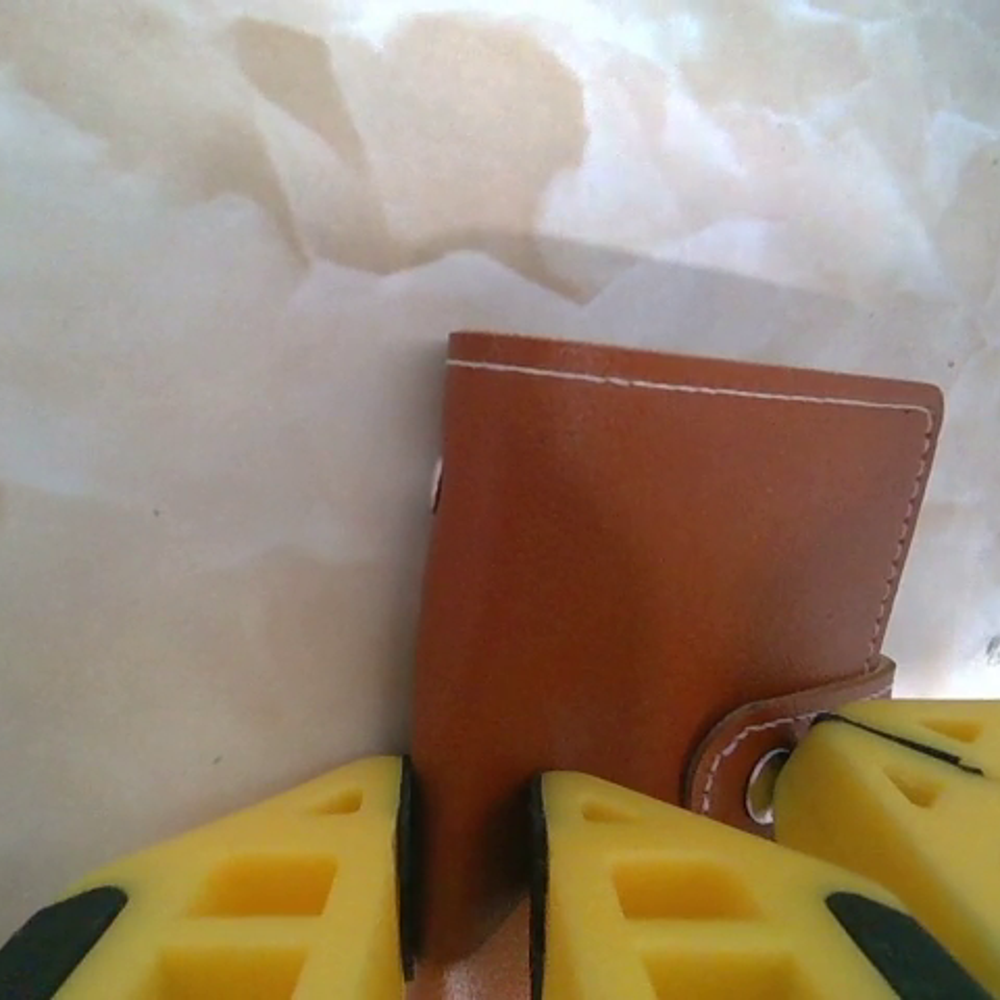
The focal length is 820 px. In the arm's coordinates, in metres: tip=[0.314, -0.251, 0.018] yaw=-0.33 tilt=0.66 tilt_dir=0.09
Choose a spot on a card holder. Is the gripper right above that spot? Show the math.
Card holder: pixel (671, 565)
Going straight down, the gripper lands at: (476, 806)
Gap right in the image: about 0.020 m
Gap up in the image: about 0.028 m
Image right, in the arm's axes = (cos(yaw), sin(yaw)) = (cos(-0.33), sin(-0.33)) = (0.946, -0.324)
Image up, in the arm's axes = (-sin(yaw), cos(yaw)) = (0.324, 0.946)
Move = gap right * image right + gap up * image up = 0.020 * (0.946, -0.324) + 0.028 * (0.324, 0.946) = (0.028, 0.020) m
Target = tip + move = (0.314, -0.251) + (0.028, 0.020) = (0.342, -0.231) m
Distance to move = sqrt(0.028^2 + 0.020^2) = 0.034 m
Lined up (within 0.02 m)? 0.034 >= 0.02, so no
